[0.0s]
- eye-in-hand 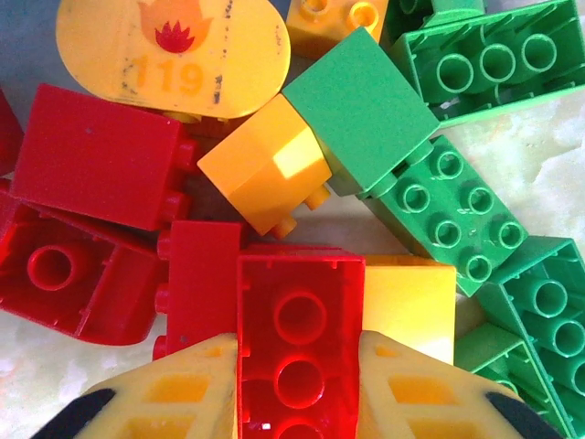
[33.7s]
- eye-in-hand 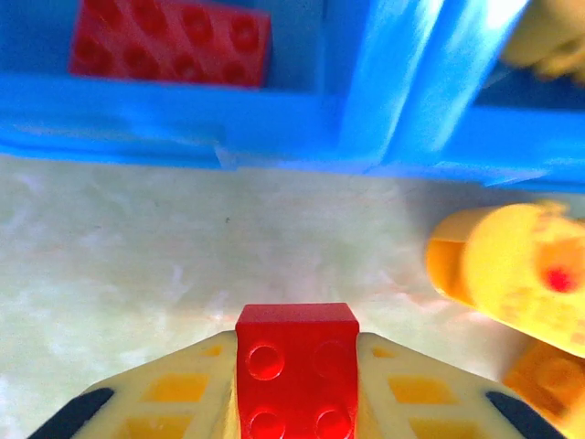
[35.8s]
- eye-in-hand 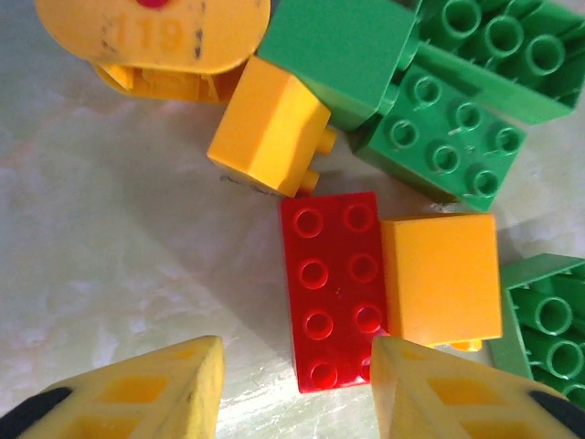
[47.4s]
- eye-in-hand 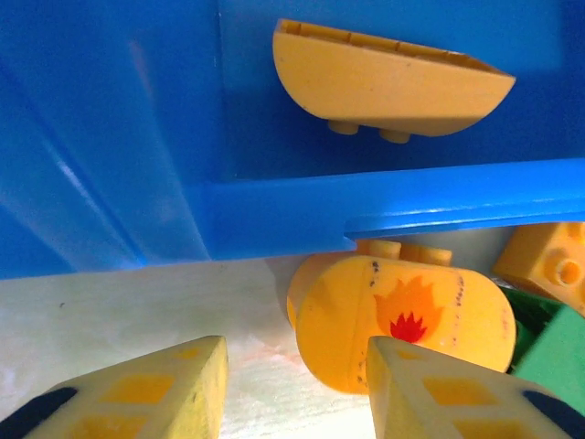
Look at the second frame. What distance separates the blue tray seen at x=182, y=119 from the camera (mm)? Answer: The depth is 85mm.
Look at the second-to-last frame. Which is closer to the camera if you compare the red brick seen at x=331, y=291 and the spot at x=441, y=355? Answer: Looks like the spot at x=441, y=355.
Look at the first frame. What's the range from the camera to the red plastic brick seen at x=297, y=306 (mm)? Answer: About 90mm from the camera.
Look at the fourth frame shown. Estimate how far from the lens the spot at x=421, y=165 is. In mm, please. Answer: About 127mm.
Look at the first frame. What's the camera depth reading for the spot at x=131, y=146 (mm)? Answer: Somewhere near 97mm.
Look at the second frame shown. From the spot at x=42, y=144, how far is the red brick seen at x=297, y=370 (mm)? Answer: Around 98mm, point to point.
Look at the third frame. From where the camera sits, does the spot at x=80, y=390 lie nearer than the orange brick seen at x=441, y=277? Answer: Yes
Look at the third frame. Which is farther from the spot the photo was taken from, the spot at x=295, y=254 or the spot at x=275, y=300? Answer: The spot at x=275, y=300 is the more distant one.
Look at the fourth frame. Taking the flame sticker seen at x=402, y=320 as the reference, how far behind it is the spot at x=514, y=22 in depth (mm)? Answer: Something like 32mm.
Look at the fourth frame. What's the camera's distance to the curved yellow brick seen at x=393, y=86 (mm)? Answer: Estimated at 93mm.
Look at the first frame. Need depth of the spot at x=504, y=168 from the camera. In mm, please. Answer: The camera is 144mm from the spot at x=504, y=168.
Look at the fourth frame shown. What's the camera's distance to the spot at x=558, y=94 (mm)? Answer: Depth: 131mm.
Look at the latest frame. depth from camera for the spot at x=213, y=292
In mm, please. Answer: Somewhere near 125mm.
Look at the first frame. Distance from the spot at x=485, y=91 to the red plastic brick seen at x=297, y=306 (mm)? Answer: My estimate is 100mm.
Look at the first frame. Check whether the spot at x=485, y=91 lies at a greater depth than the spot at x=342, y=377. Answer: Yes
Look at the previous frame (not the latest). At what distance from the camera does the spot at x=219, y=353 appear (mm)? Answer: The spot at x=219, y=353 sits about 91mm away.
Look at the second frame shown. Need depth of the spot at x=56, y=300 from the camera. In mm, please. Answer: It's roughly 139mm from the lens.
